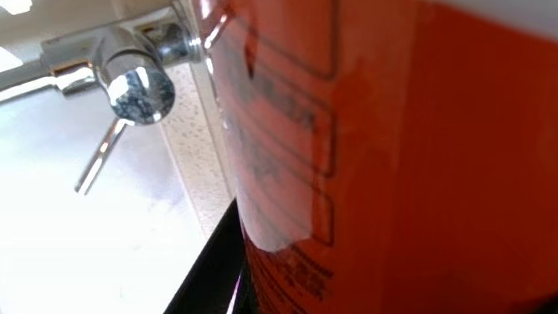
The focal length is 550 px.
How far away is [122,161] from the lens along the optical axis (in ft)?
1.800

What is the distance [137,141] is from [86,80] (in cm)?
11.7

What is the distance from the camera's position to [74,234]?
56.4cm

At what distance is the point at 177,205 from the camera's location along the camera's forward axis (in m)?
0.601

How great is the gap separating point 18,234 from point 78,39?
0.212 meters

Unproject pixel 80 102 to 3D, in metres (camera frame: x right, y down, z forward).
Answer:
(-0.171, -0.046, 0.506)

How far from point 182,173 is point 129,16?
17.6 cm

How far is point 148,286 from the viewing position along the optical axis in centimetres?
64.0

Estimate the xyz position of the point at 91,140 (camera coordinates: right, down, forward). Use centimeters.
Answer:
(-16.9, -1.3, 52.4)

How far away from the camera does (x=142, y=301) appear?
2.121 feet

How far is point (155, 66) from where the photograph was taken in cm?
41.6

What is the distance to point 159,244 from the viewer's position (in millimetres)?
618

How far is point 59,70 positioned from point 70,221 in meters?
0.180

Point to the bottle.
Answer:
(468, 186)

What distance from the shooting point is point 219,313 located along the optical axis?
0.087 m
